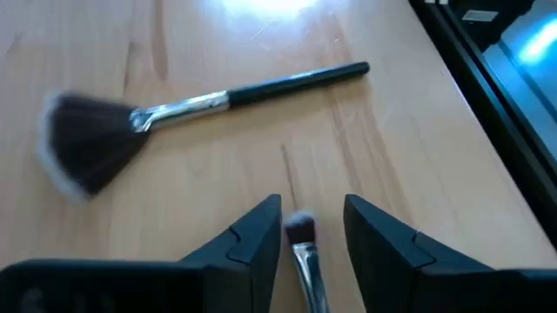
additional distance the spot at <352, 168> beyond the small brush at <303, 235> - 2 cm.
the fan brush at <209, 103> to the small brush at <303, 235> dist - 7 cm.
far object the spot at <154, 35> vs the spot at <307, 180> - The spot at <154, 35>.
distance camera to the fan brush at <209, 103> - 12 cm.
